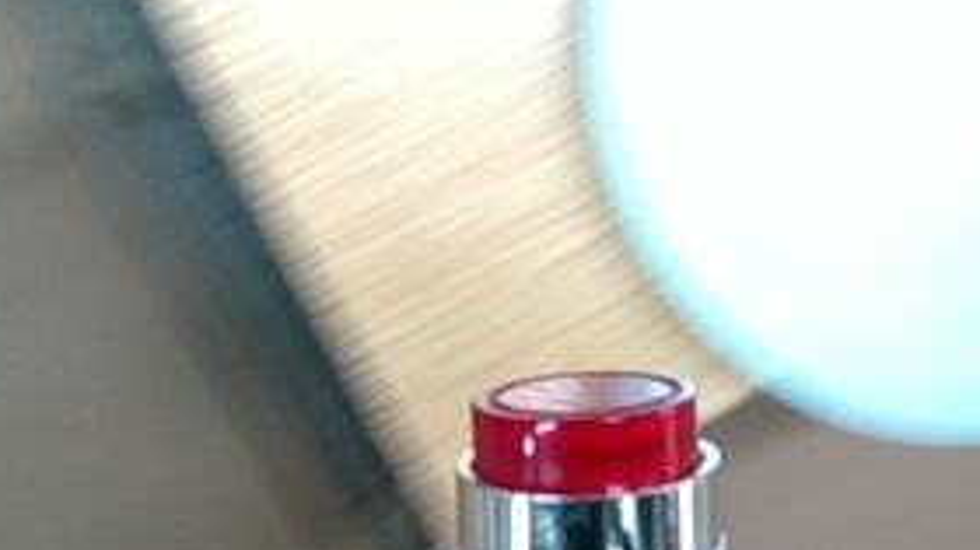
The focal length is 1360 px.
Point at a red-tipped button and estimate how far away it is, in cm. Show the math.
Location: (603, 429)
Edges: (474, 434), (694, 434)
Span in pixels = 694 - 474 = 220 px
Real span ≈ 2.3 cm
Distance = focal length × real span / span in pixels = 1360 × 2.3 / 220 = 14.2 cm
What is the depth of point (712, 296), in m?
0.322
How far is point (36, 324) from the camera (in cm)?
43.7
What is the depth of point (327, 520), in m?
0.467
